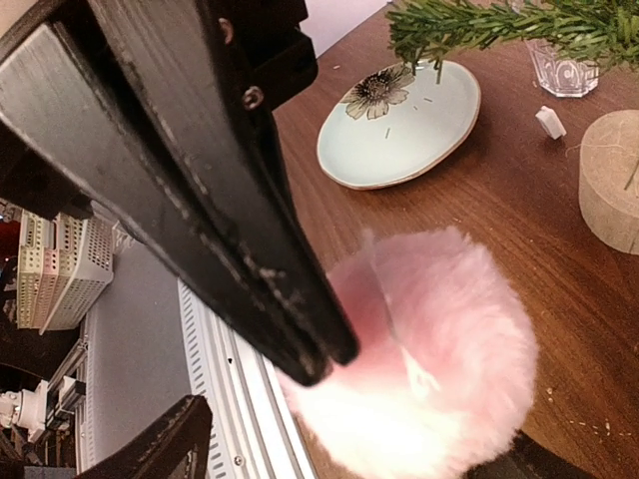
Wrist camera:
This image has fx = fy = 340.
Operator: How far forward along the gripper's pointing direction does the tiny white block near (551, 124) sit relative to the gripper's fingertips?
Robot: I'd say 18.8 cm.
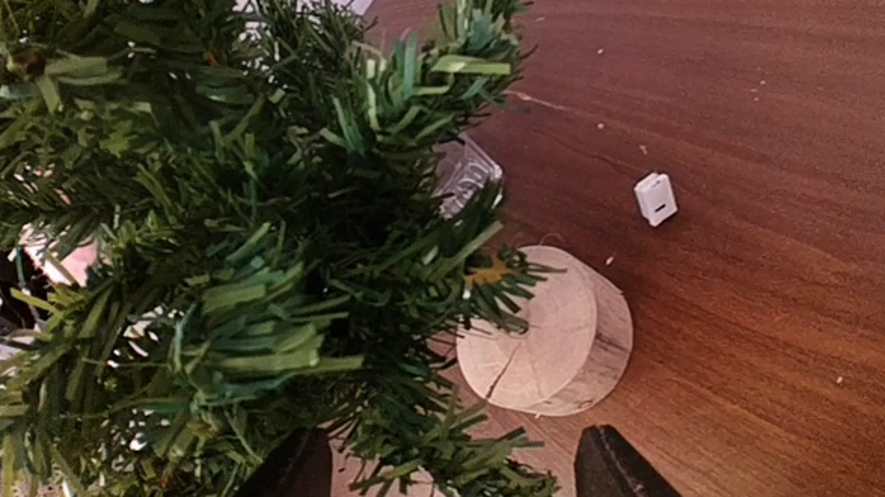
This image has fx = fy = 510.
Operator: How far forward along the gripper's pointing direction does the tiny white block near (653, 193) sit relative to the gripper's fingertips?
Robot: I'd say 19.5 cm.
